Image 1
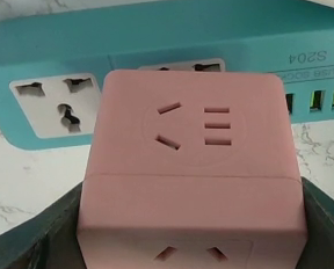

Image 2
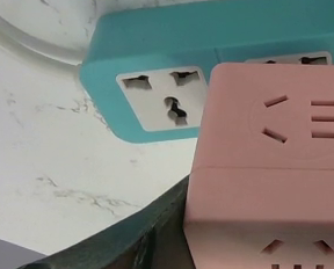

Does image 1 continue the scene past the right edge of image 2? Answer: Yes
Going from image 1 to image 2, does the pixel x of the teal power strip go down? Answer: No
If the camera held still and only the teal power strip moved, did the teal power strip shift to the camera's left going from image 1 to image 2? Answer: No
